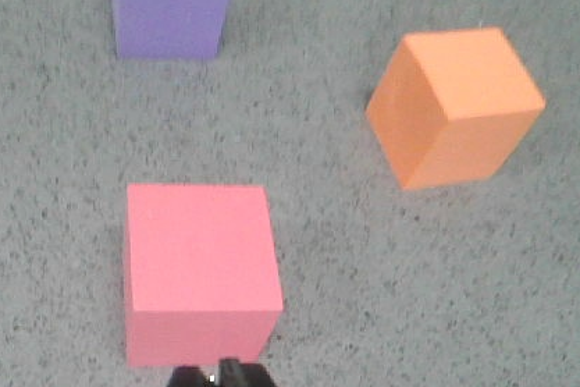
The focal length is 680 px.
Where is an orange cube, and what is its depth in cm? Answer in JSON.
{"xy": [456, 99], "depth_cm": 34.7}
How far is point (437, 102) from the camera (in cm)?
34.7
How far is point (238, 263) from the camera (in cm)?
27.6
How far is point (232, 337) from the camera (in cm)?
28.8
